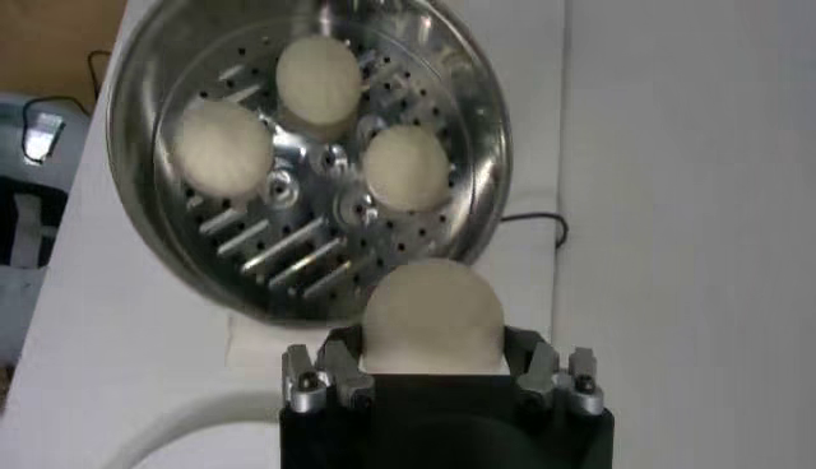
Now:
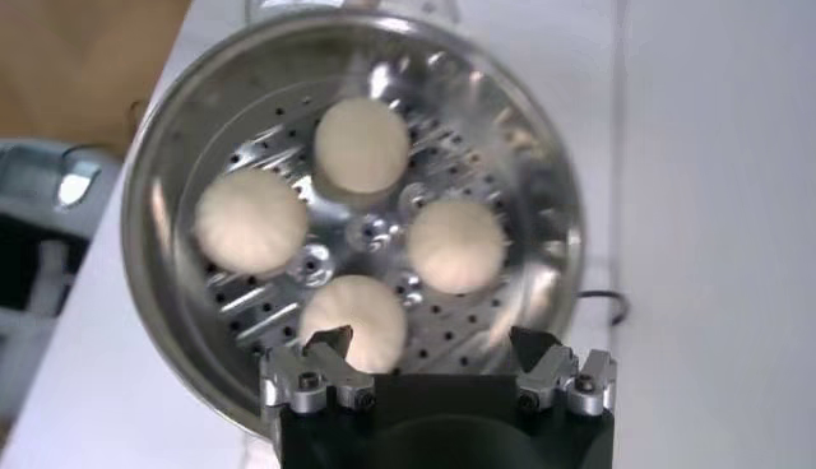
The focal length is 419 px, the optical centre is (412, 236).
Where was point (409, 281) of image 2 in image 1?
[367, 200]
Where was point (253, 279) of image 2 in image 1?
[227, 203]
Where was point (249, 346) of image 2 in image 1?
[228, 258]
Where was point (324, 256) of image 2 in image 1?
[289, 180]
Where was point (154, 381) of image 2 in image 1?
[147, 305]
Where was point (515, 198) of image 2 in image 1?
[458, 123]
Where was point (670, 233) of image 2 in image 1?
[610, 163]
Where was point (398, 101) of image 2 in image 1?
[350, 40]
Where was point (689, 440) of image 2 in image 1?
[619, 339]
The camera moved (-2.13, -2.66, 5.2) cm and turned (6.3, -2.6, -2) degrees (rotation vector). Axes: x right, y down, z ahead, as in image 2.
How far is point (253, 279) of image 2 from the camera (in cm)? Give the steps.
Match in image 1: (227, 203)
Lens distortion: small
With the camera's turn undone = (227, 203) rotated by (-6.3, 2.6, 2) degrees = (250, 243)
Parallax in y = 243 - 279 = -36 px
Pixels from centre = 243 - 236 = 7 px
Depth = (focal length * move down - pixels from centre * move ahead) / parallax = (419 * (-2.66) - 7 * 5.2) / (-36) = (-1114.54 - 36.4) / (-36) = -1150.94 / (-36) = 32.0 cm
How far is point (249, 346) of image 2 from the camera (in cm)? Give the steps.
Match in image 1: (228, 258)
Lens distortion: small
With the camera's turn undone = (228, 258) rotated by (-6.3, 2.6, 2) degrees = (247, 298)
Parallax in y = 298 - 346 = -48 px
Pixels from centre = 298 - 236 = 62 px
Depth = (focal length * move down - pixels from centre * move ahead) / parallax = (419 * (-2.66) - 62 * 5.2) / (-48) = (-1114.54 - 322.4) / (-48) = -1436.94 / (-48) = 29.9 cm
